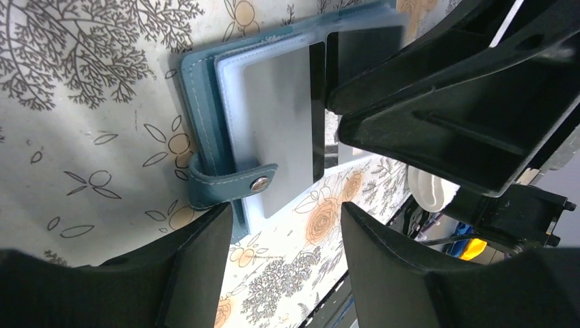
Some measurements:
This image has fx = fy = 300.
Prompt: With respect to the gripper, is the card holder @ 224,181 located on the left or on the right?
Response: left

